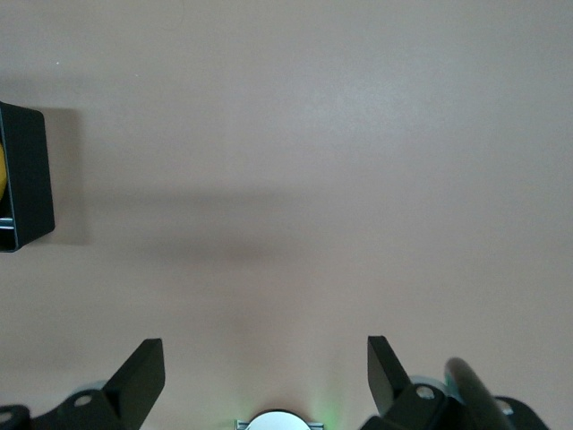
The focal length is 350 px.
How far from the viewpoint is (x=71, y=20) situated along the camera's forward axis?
1.901 ft

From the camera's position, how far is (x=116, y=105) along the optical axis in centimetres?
60.5

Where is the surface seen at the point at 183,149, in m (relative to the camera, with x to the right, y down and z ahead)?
(-0.187, -0.120, 0.616)

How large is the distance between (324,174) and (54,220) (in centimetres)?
51.5

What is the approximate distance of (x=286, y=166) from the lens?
0.614 meters

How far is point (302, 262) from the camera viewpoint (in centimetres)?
65.0

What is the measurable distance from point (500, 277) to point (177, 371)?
0.660 meters

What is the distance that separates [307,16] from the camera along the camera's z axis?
563 mm

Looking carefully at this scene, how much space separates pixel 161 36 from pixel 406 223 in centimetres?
53.4

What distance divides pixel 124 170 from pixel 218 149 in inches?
6.99

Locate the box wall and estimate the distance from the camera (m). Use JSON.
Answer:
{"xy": [22, 179], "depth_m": 0.552}

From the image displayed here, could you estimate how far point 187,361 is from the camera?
705 mm

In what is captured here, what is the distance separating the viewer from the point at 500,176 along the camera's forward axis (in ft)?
1.973

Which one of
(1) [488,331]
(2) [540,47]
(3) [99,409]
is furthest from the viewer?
(1) [488,331]

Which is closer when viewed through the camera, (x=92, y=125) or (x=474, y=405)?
(x=474, y=405)

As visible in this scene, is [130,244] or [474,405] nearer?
[474,405]

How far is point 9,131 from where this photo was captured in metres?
0.517

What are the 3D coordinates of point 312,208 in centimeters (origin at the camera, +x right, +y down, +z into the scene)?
(4.4, -1.5, 62.8)
